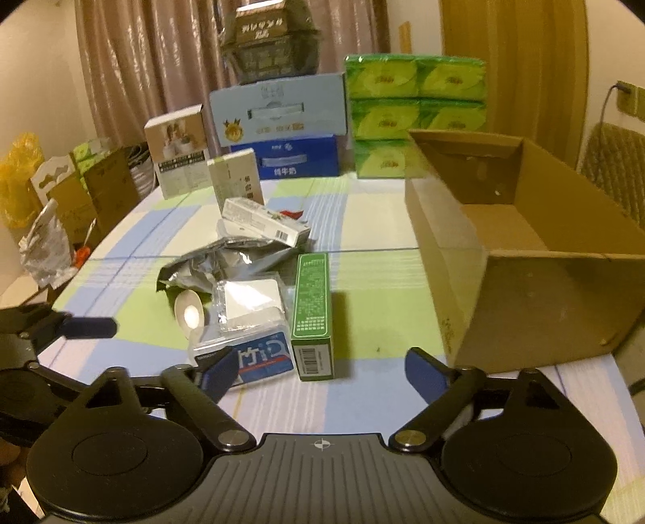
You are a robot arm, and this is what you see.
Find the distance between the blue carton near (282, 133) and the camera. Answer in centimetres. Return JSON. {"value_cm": 56.3}
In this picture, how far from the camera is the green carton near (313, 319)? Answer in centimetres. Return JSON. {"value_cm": 23.9}
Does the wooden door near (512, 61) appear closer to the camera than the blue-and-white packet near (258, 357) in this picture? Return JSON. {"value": false}
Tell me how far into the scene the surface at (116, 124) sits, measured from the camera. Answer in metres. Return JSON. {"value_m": 1.456}
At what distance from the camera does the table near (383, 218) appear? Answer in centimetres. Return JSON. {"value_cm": 46.3}
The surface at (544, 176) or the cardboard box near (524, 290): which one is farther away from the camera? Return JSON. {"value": "surface at (544, 176)"}
